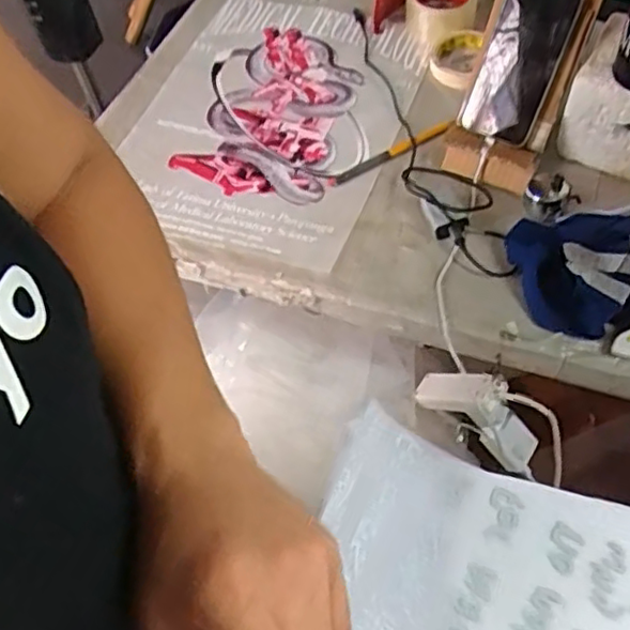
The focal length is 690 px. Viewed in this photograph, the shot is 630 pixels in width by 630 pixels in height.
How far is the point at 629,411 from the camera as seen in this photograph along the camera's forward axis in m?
1.376

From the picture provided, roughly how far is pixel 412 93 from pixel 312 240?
275mm

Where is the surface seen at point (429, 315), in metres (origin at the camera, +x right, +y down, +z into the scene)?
(0.113, 0.000, 0.672)

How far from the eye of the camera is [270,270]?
2.370ft

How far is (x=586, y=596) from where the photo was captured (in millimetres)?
400

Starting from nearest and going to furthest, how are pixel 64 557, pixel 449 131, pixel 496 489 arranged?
pixel 64 557
pixel 496 489
pixel 449 131

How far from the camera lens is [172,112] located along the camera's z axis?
0.892 m

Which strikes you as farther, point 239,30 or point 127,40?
point 127,40

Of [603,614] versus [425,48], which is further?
[425,48]

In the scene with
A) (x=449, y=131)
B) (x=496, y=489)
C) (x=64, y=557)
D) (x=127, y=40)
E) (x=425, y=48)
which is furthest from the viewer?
(x=127, y=40)

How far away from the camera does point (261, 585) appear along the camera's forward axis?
9.77 inches

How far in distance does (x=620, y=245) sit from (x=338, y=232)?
0.284 meters

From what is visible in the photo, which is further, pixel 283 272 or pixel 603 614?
pixel 283 272

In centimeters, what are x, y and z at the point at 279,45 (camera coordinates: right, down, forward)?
(-5.0, -38.3, 96.6)

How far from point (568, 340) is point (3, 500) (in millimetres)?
535

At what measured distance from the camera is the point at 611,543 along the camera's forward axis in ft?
1.359

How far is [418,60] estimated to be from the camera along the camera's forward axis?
0.908 m

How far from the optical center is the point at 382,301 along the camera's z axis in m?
0.690

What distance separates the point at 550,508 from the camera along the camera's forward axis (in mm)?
427

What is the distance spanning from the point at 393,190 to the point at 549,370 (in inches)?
10.34

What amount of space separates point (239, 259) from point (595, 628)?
19.15 inches

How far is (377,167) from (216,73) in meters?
0.298

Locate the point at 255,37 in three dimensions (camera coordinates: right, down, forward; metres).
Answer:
(-0.083, -0.387, 0.952)
